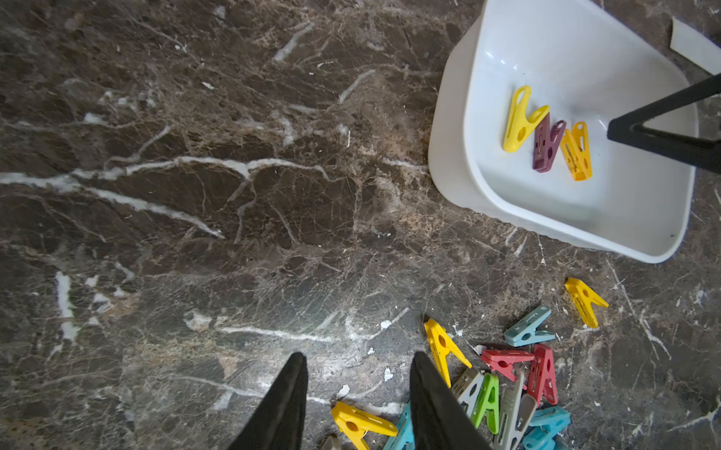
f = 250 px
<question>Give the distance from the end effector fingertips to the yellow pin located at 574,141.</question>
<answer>30.1 cm</answer>
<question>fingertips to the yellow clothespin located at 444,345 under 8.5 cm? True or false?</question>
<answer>False</answer>
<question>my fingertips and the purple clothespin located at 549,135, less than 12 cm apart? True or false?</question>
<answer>False</answer>
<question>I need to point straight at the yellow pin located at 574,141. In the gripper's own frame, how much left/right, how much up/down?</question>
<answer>Right: 22.0 cm and up: 4.4 cm</answer>
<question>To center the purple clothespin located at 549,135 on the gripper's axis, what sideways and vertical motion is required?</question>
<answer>Right: 18.6 cm and up: 5.1 cm</answer>
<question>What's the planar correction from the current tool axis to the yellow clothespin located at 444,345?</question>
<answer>Right: 7.4 cm and down: 9.4 cm</answer>
